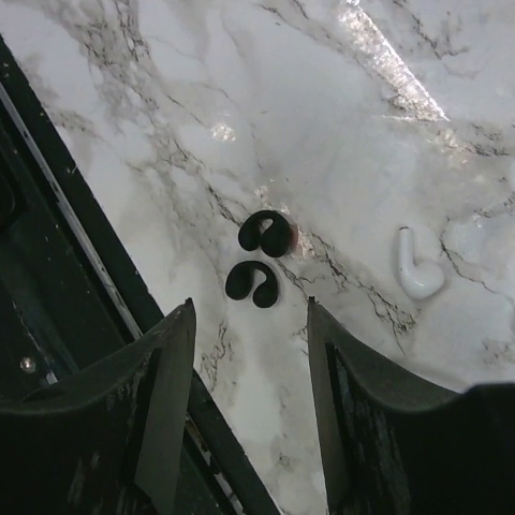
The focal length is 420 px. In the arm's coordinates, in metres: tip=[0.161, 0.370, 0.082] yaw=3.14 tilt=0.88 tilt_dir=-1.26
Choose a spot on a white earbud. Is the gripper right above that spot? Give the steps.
White earbud: pixel (421, 281)
Where the gripper would land: (303, 291)
Offset right in the picture ≈ 0.056 m
Offset up in the picture ≈ 0.007 m
Picture right, in the arm's axes = (cos(yaw), sin(yaw)) = (cos(3.14), sin(3.14)) = (-1.000, 0.002)
Picture up, in the arm's axes = (-sin(yaw), cos(yaw)) = (-0.002, -1.000)
Move = offset right × picture right + offset up × picture up = 0.056 × (-1.000, 0.002) + 0.007 × (-0.002, -1.000) = (-0.056, -0.007) m
Target = tip + move = (0.161, 0.370) + (-0.056, -0.007) = (0.105, 0.363) m
Length of the move = √((-0.056)² + (-0.007)²) = 0.056 m
Lined up (within 0.02 m)? 0.056 ≥ 0.02, so no
